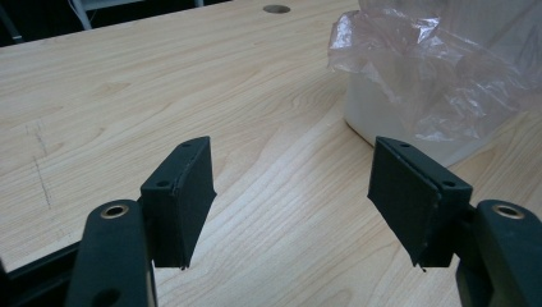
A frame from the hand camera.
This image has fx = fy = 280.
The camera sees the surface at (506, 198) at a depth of 20.6 cm.
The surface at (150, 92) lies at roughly 29.0 cm from the camera.
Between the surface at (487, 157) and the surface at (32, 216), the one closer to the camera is the surface at (32, 216).
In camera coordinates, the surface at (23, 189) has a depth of 19.6 cm.
